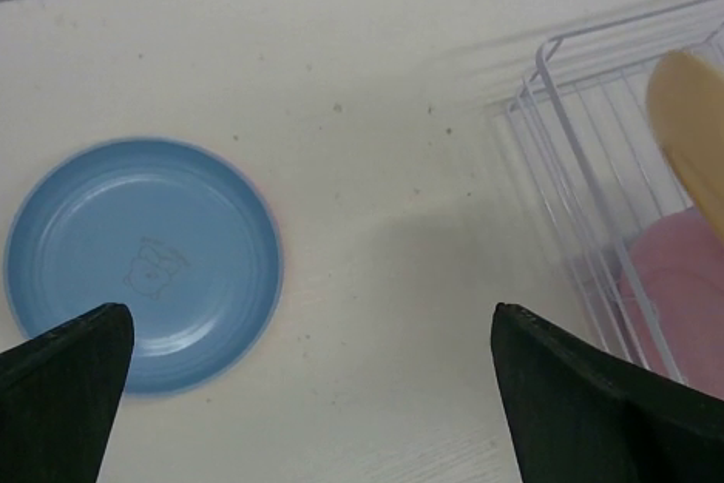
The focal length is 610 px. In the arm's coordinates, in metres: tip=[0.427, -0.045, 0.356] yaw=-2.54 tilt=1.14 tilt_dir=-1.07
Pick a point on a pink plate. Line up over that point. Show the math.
Pink plate: pixel (715, 324)
Spot straight below the gripper: (235, 374)
Offset right in the picture: about 0.324 m
Offset up in the picture: about 0.028 m
Picture right, in the arm's axes = (cos(yaw), sin(yaw)) = (cos(-2.54), sin(-2.54)) = (-0.824, -0.566)
Picture up, in the arm's axes = (-sin(yaw), cos(yaw)) = (0.566, -0.824)
Move = offset right * picture right + offset up * picture up = 0.324 * (-0.824, -0.566) + 0.028 * (0.566, -0.824) = (-0.251, -0.206) m
Target = tip + move = (0.427, -0.045) + (-0.251, -0.206) = (0.176, -0.251) m
Length of the move = sqrt((-0.251)^2 + (-0.206)^2) = 0.325 m
Lined up already (within 0.02 m)? 0.325 >= 0.02, so no
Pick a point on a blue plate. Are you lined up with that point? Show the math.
Blue plate: pixel (145, 258)
Spot straight below the gripper: (235, 374)
Offset right in the picture: about -0.073 m
Offset up in the picture: about 0.086 m
Picture right, in the arm's axes = (cos(yaw), sin(yaw)) = (cos(-2.54), sin(-2.54)) = (-0.824, -0.566)
Picture up, in the arm's axes = (-sin(yaw), cos(yaw)) = (0.566, -0.824)
Move = offset right * picture right + offset up * picture up = -0.073 * (-0.824, -0.566) + 0.086 * (0.566, -0.824) = (0.109, -0.030) m
Target = tip + move = (0.427, -0.045) + (0.109, -0.030) = (0.536, -0.075) m
Length of the move = sqrt(0.109^2 + (-0.030)^2) = 0.113 m
Lined up (within 0.02 m)? 0.113 >= 0.02, so no
